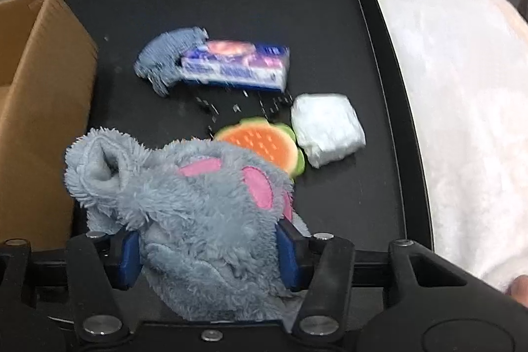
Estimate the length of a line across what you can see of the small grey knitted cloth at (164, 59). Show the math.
Physical size ≈ 5.3 cm
Endpoints: (148, 80), (191, 27)
Apparent size = √((191 − 148)² + (80 − 27)²) = 68 px
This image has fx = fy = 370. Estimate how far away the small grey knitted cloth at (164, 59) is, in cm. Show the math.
Distance from the camera = focal length × physical size ÷ apparent size = 370 × 5.3 ÷ 68 = 28.8 cm
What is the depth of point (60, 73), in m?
0.22
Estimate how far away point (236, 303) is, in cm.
10.8
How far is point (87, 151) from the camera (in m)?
0.12
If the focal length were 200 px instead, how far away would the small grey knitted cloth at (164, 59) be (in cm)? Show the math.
Distance from the camera = focal length × physical size ÷ apparent size = 200 × 5.3 ÷ 68 = 15.6 cm
